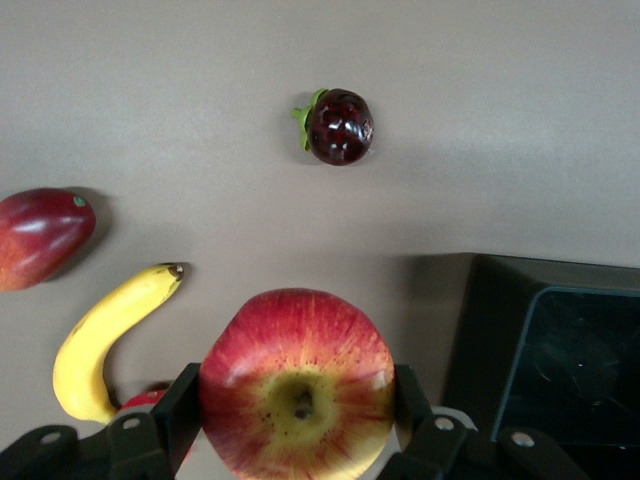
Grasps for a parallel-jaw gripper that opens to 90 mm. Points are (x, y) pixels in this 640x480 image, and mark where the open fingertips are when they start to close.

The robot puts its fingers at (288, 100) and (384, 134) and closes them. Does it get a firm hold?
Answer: Yes

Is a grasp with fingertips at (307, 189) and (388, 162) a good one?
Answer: No

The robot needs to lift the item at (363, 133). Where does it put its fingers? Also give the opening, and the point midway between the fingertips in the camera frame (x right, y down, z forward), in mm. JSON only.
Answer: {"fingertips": [[313, 78], [353, 174]], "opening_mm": 87, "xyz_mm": [9, -101, 334]}

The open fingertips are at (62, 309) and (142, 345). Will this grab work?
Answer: Yes

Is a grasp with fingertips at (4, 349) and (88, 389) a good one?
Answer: No

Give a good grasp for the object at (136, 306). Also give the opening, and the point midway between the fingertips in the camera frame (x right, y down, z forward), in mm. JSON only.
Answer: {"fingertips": [[73, 313], [133, 340]], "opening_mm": 61, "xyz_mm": [-213, 80, 373]}

